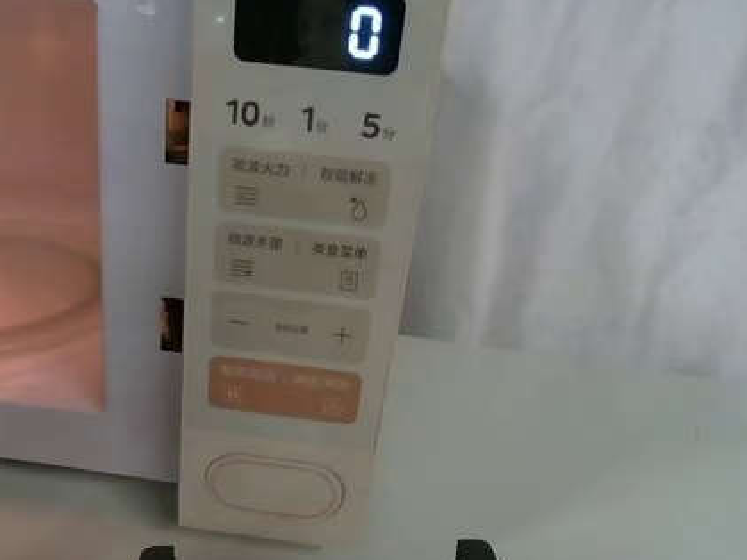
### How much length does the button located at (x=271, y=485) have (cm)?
Around 5.8 cm, longest side.

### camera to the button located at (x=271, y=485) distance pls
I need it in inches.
It's about 11.5 in away.

